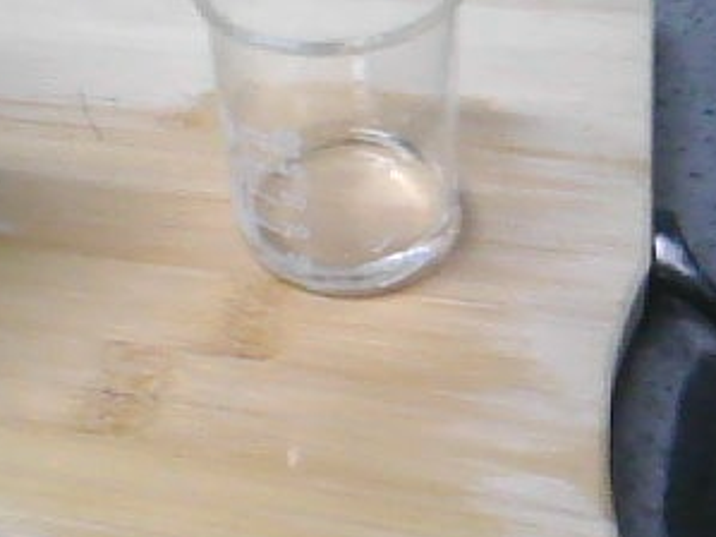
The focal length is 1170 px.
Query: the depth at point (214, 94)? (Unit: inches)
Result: Around 10.6 in.
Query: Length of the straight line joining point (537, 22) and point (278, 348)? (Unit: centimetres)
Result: Roughly 11.7 cm.
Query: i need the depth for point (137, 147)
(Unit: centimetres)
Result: I'd say 25.6 cm.
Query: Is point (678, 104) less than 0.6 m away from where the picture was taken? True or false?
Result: True
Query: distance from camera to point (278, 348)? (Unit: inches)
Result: Its depth is about 8.4 in.
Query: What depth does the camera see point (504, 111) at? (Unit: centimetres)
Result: It's about 26.0 cm away.
